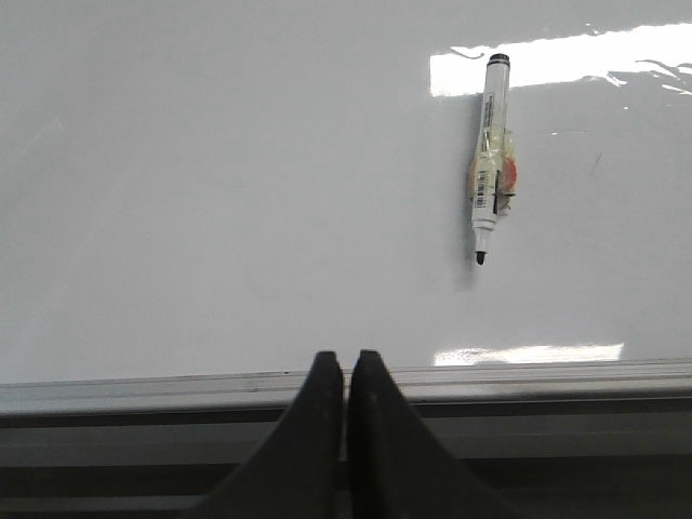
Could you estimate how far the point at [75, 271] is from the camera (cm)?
approximately 35.6 cm
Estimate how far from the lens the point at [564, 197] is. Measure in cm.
approximately 34.0 cm
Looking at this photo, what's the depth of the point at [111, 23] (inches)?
approximately 16.4 in
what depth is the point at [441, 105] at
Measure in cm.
approximately 36.9 cm
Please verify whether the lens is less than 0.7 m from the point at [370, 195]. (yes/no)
yes
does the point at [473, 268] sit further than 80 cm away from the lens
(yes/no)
no
